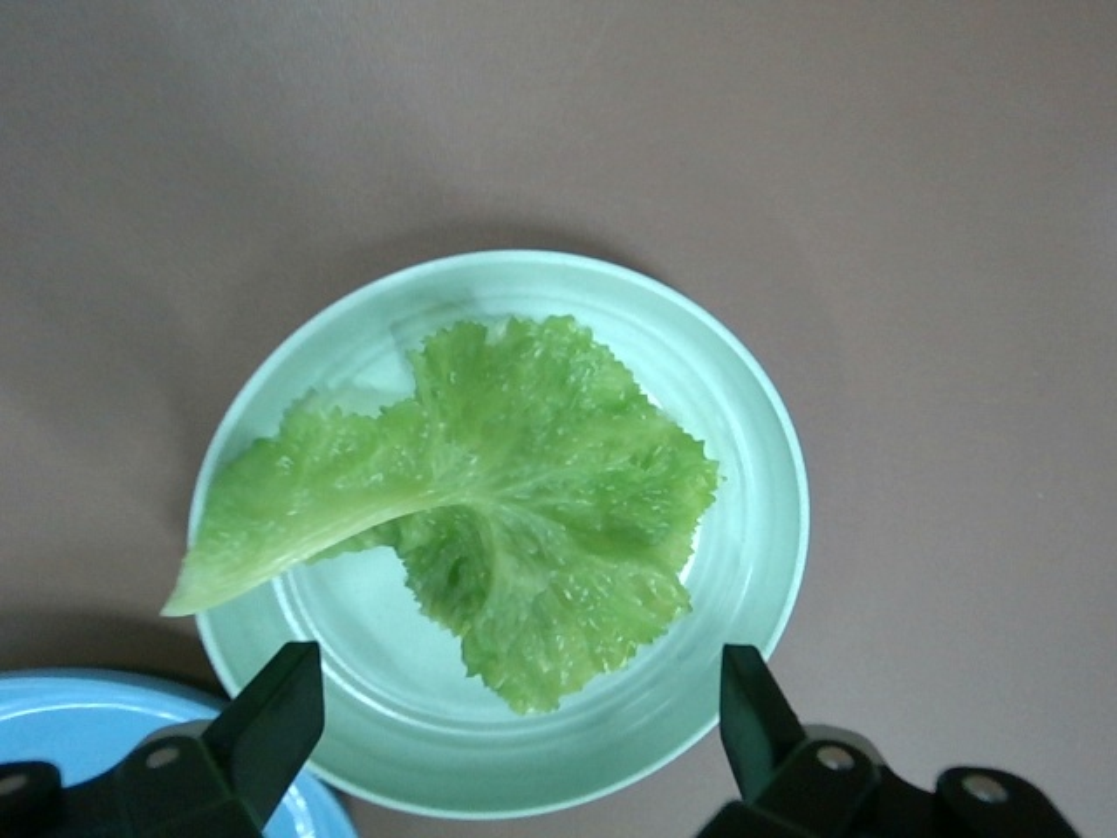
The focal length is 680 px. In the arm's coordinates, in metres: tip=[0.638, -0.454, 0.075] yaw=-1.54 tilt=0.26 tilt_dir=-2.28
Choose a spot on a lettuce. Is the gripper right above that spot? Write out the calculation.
Lettuce: at (536, 496)
Going straight down, the gripper lands at: (498, 577)
Offset right in the image ≈ 0.015 m
Offset up in the image ≈ 0.025 m
Image right, in the arm's axes = (cos(yaw), sin(yaw)) = (cos(-1.54), sin(-1.54)) = (0.031, -1.000)
Image up, in the arm's axes = (-sin(yaw), cos(yaw)) = (1.000, 0.031)
Move = offset right * image right + offset up * image up = 0.015 * (0.031, -1.000) + 0.025 * (1.000, 0.031) = (0.025, -0.014) m
Goal = tip + move = (0.638, -0.454) + (0.025, -0.014) = (0.663, -0.468) m
Length of the move = sqrt(0.025^2 + (-0.014)^2) = 0.029 m
Lined up (within 0.02 m)? 0.029 >= 0.02, so no
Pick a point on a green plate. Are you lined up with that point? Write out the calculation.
Green plate: at (421, 741)
Going straight down, the gripper lands at: (498, 577)
Offset right in the image ≈ -0.030 m
Offset up in the image ≈ -0.067 m
Image right, in the arm's axes = (cos(yaw), sin(yaw)) = (cos(-1.54), sin(-1.54)) = (0.031, -1.000)
Image up, in the arm's axes = (-sin(yaw), cos(yaw)) = (1.000, 0.031)
Move = offset right * image right + offset up * image up = -0.030 * (0.031, -1.000) + (-0.067) * (1.000, 0.031) = (-0.068, 0.028) m
Goal = tip + move = (0.638, -0.454) + (-0.068, 0.028) = (0.570, -0.426) m
Length of the move = sqrt((-0.068)^2 + 0.028^2) = 0.074 m
Lined up (within 0.02 m)? 0.074 >= 0.02, so no
